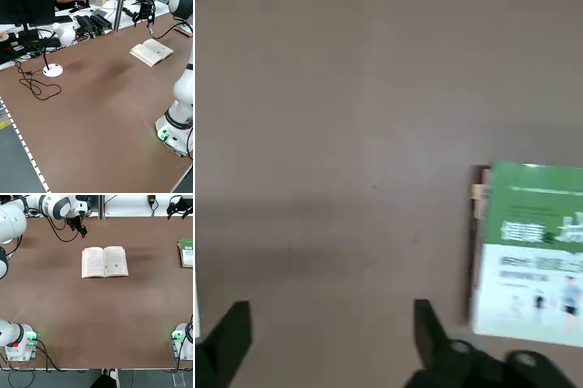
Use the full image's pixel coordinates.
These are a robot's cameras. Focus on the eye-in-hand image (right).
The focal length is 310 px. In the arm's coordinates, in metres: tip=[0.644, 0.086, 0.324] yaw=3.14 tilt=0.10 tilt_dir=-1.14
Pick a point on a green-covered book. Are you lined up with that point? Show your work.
Green-covered book: pixel (541, 259)
Spot straight below the gripper: (356, 227)
Offset right in the picture ≈ 0.250 m
Offset up in the picture ≈ -0.041 m
Picture right, in the arm's axes = (cos(yaw), sin(yaw)) = (cos(3.14), sin(3.14)) = (-1.000, 0.002)
Picture up, in the arm's axes = (-sin(yaw), cos(yaw)) = (-0.002, -1.000)
Move = offset right × picture right + offset up × picture up = 0.250 × (-1.000, 0.002) + (-0.041) × (-0.002, -1.000) = (-0.250, 0.042) m
Target = tip + move = (0.644, 0.086) + (-0.250, 0.042) = (0.394, 0.128) m
Length of the move = √((-0.250)² + 0.042²) = 0.254 m
Lined up (within 0.02 m)? 0.254 ≥ 0.02, so no
